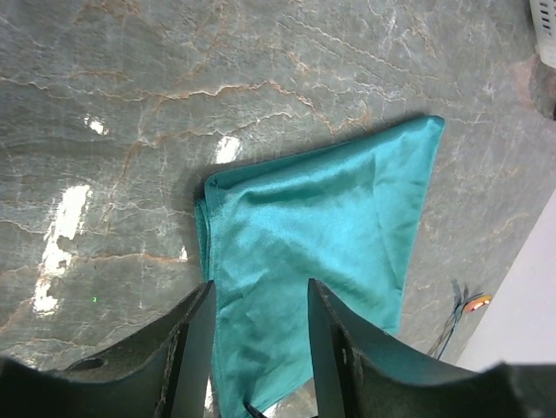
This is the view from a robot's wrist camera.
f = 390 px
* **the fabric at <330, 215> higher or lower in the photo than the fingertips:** higher
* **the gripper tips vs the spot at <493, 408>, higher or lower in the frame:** higher
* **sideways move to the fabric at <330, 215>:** right: 52 mm
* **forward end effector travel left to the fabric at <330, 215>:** 123 mm
